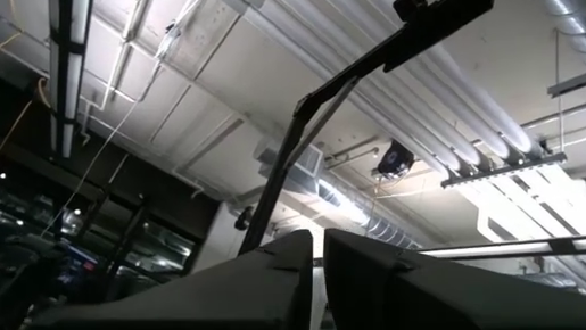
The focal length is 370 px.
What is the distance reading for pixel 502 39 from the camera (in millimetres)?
1945

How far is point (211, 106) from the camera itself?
356.2 centimetres

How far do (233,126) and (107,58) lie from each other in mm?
1311

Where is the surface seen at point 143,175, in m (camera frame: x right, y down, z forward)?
(-2.009, 0.149, 4.901)

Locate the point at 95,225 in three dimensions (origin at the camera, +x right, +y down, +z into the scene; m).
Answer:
(-2.408, 0.741, 4.364)

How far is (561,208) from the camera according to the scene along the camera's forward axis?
236.8 cm

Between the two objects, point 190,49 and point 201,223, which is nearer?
point 190,49

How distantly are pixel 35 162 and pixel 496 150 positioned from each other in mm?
4615

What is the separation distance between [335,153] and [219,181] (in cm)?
196.7

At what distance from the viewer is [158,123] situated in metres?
4.16

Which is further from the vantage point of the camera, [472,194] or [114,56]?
[114,56]

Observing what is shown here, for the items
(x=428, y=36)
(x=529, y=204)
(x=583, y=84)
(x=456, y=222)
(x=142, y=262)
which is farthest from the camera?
(x=142, y=262)

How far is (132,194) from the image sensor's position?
474.2 centimetres

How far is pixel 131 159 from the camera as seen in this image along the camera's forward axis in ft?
16.00

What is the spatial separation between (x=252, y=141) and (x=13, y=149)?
274.9 centimetres

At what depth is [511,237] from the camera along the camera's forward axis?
285.4 centimetres

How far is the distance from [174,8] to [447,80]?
192.1cm

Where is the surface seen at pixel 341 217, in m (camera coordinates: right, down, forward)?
(0.503, 0.552, 3.813)

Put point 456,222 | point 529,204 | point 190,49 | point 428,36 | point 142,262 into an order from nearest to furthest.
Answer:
point 428,36 < point 529,204 < point 190,49 < point 456,222 < point 142,262

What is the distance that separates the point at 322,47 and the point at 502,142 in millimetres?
1179

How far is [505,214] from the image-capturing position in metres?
2.63

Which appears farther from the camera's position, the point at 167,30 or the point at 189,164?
the point at 189,164

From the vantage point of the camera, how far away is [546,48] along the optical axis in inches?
74.86
